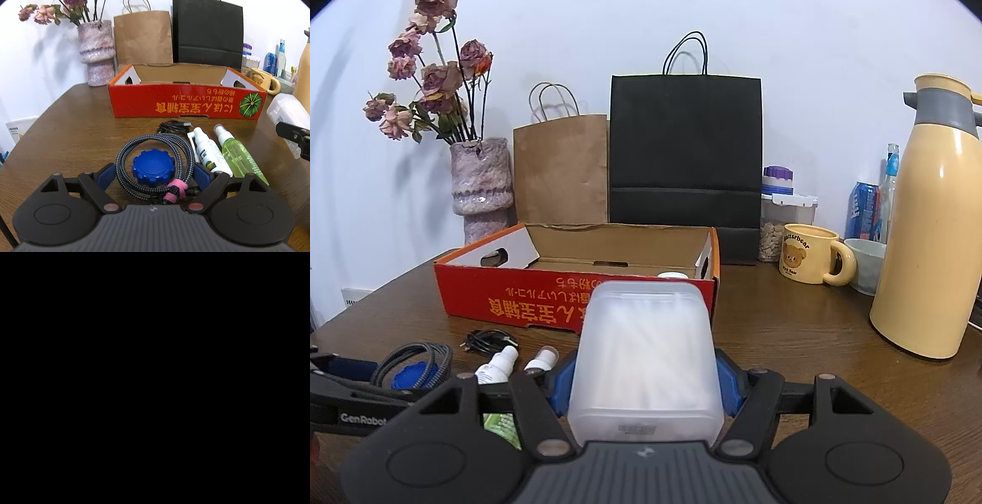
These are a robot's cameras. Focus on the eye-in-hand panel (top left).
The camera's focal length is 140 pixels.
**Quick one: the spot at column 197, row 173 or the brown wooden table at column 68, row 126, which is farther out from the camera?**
brown wooden table at column 68, row 126

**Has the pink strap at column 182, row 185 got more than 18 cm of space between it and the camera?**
No.

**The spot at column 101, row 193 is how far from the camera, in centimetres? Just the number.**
7.1

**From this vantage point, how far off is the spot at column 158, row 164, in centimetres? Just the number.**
15.0

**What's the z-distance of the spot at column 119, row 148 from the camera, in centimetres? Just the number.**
21.7

